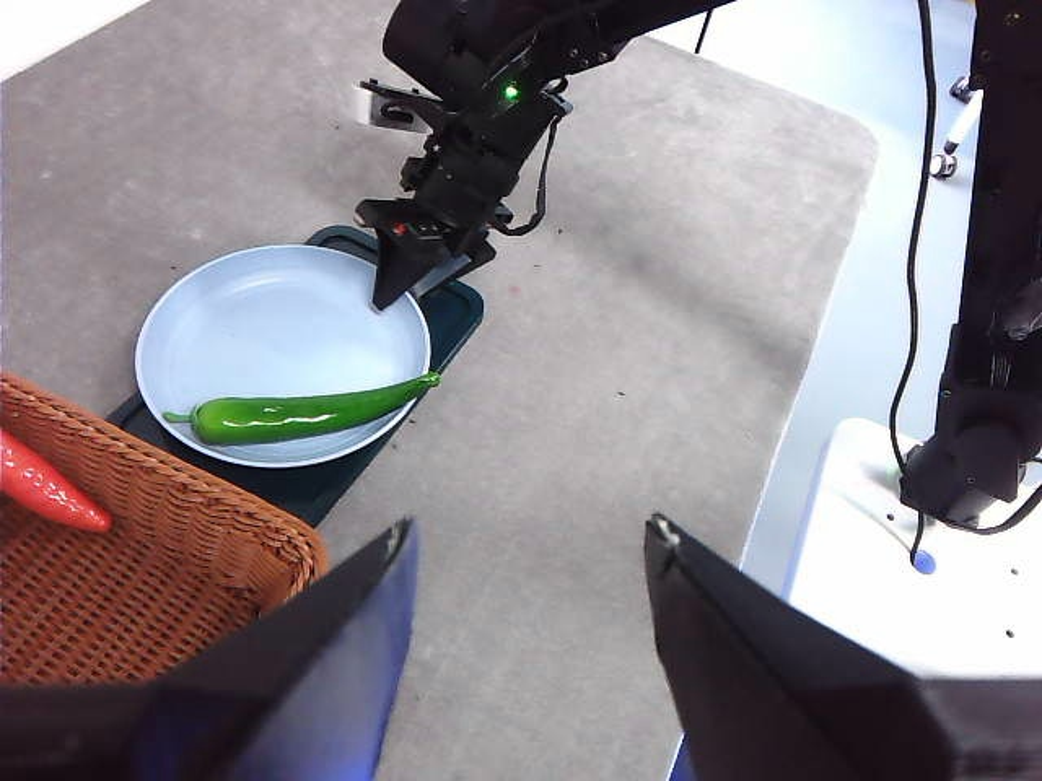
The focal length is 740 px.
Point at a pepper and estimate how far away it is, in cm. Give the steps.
Position in the image: (303, 417)
Opposite edges: (193, 427), (416, 399)
Span in pixels = √((416 - 193)² + (427 - 399)²) = 225 px
True span ≈ 14.8 cm
Distance = focal length · true span / span in pixels = 740 · 14.8 / 225 = 48.7 cm
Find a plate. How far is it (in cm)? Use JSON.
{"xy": [275, 309], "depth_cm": 58.1}
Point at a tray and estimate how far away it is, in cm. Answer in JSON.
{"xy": [459, 313], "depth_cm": 60.6}
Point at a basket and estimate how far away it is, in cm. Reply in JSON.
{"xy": [145, 554], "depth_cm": 45.0}
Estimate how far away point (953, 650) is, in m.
0.487
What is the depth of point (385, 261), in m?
0.553
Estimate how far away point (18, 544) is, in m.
0.442
